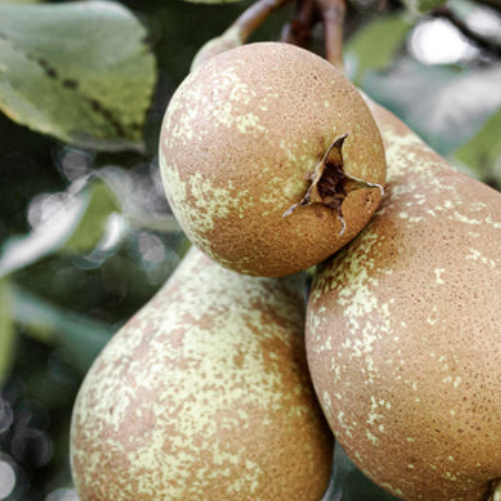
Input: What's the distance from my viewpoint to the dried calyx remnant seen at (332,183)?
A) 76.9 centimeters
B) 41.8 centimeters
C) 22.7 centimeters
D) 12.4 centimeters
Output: C
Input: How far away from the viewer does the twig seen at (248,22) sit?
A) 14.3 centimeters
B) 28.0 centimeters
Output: B
